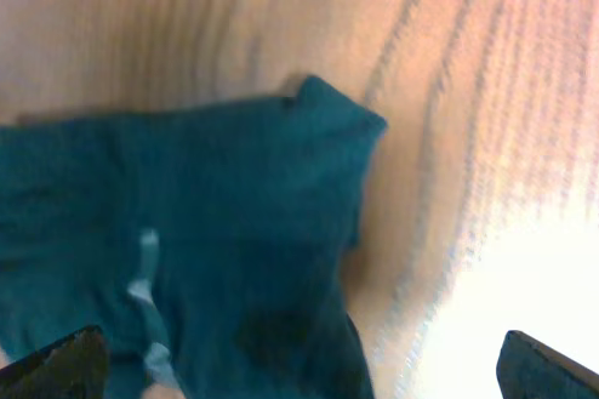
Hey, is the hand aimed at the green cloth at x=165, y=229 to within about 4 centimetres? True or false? false
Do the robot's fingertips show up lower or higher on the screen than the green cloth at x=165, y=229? lower
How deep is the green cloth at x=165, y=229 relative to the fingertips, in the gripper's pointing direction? about 6 centimetres
